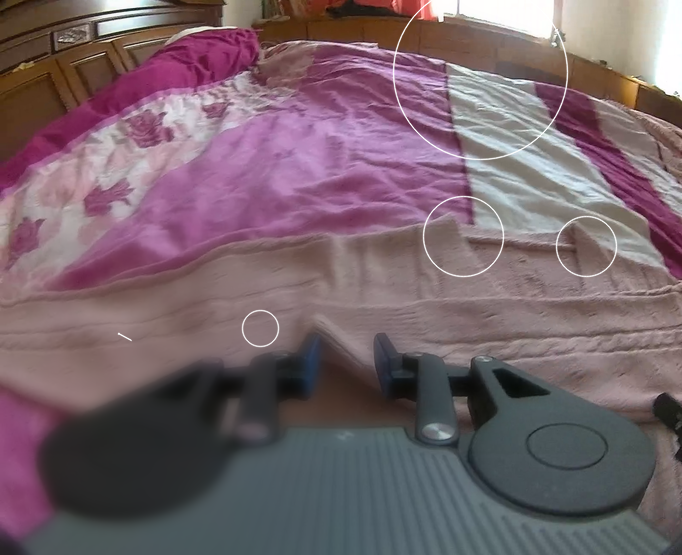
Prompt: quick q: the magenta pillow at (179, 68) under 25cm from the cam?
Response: no

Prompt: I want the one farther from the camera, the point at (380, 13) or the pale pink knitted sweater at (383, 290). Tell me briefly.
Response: That would be the point at (380, 13).

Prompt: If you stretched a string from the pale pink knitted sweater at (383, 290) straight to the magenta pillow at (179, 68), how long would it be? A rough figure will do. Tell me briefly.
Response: approx 79cm

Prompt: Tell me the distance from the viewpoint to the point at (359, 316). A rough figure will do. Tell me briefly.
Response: Depth: 21cm.

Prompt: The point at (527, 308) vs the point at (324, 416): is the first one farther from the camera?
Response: yes

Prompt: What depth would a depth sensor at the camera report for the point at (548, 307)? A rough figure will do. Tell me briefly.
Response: Around 21cm.

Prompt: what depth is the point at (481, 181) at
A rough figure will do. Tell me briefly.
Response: Maybe 36cm.

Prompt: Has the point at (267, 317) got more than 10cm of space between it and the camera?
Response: yes

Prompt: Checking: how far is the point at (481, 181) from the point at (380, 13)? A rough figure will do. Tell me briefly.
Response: 198cm or so.

